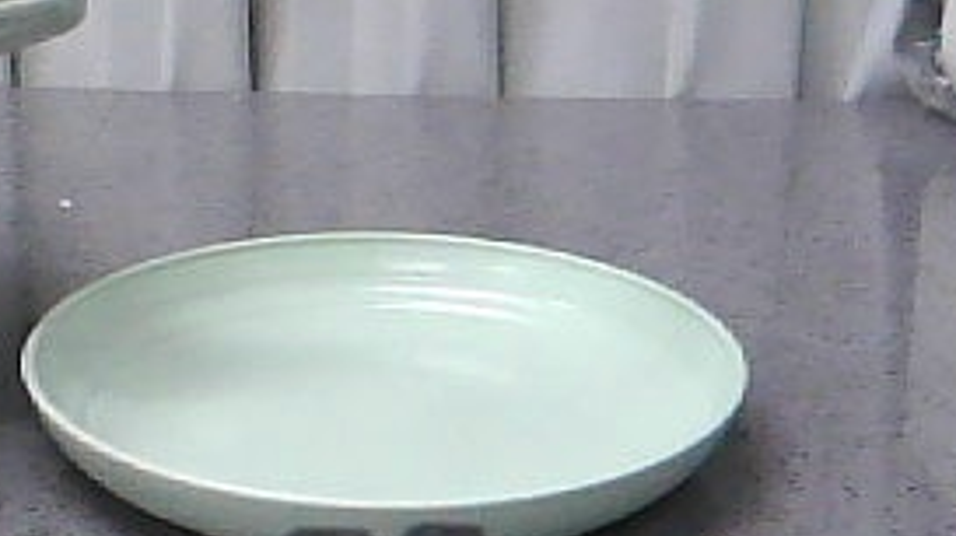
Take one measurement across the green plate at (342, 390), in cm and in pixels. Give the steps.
True size ~ 18.4 cm
Endpoints: (22, 386), (743, 396)
Size in pixels = sqrt((743 - 22)**2 + (396 - 386)**2) = 721 px
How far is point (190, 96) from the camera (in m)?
0.872
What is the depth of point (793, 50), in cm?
88.3
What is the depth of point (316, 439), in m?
0.462
